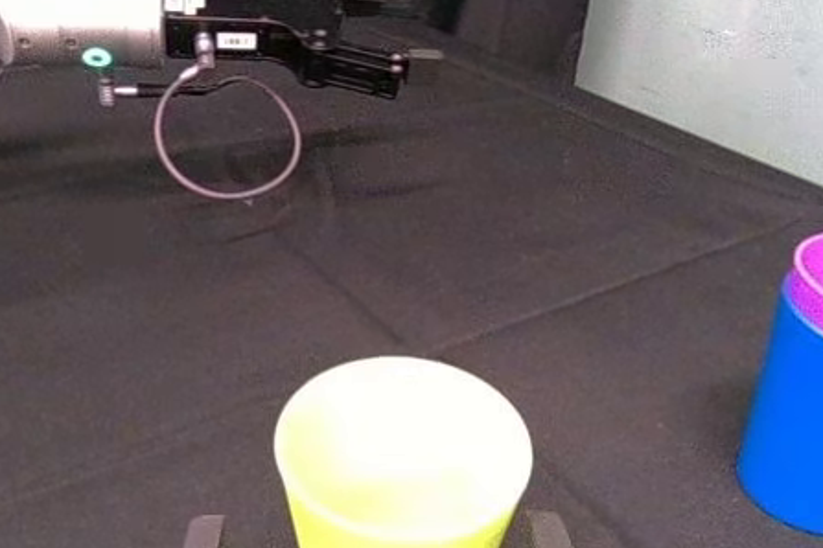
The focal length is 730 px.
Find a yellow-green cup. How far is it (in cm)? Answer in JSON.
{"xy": [404, 458], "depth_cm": 21.5}
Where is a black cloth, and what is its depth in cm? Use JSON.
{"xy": [65, 353], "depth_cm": 34.0}
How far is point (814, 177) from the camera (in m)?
0.746
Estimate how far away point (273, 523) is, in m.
0.259
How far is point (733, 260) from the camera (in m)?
0.408
